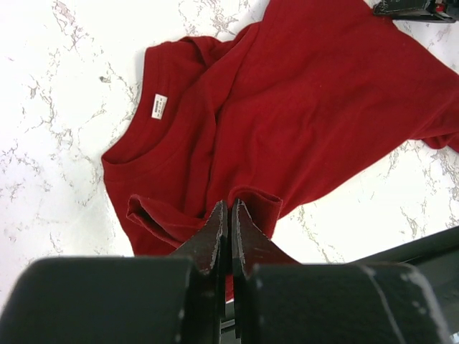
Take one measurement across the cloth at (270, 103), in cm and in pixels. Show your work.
Actual size: about 22.0 cm
Opposite edges: (242, 30), (309, 201)
Apparent size = sqrt((309 - 242)^2 + (201 - 30)^2) = 184 px
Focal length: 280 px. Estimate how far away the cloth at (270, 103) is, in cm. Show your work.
Distance from the camera = focal length * actual size / apparent size = 280 * 22.0 / 184 = 33.5 cm
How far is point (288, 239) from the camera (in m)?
0.354
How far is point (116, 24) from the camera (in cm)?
31.3
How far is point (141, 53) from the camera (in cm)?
31.9
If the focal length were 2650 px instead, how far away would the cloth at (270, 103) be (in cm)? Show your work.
Distance from the camera = focal length * actual size / apparent size = 2650 * 22.0 / 184 = 316.8 cm
